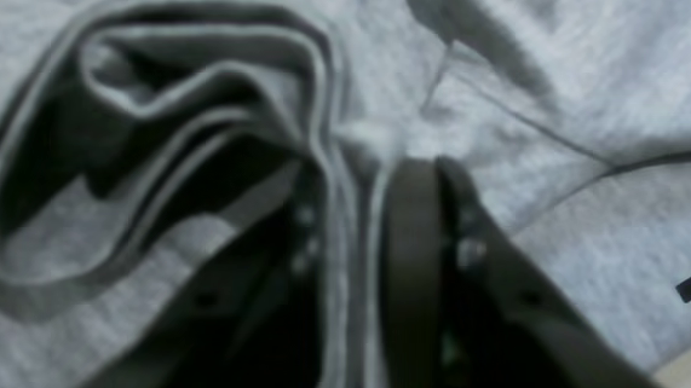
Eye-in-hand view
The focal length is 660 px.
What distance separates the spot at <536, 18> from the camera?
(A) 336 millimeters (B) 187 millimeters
B
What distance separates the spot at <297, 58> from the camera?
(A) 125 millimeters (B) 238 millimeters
A
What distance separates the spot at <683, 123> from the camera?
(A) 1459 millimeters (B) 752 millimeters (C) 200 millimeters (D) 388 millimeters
C
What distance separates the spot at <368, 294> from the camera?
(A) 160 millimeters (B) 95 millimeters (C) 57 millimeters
B
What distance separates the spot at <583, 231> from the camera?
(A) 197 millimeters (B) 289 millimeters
A
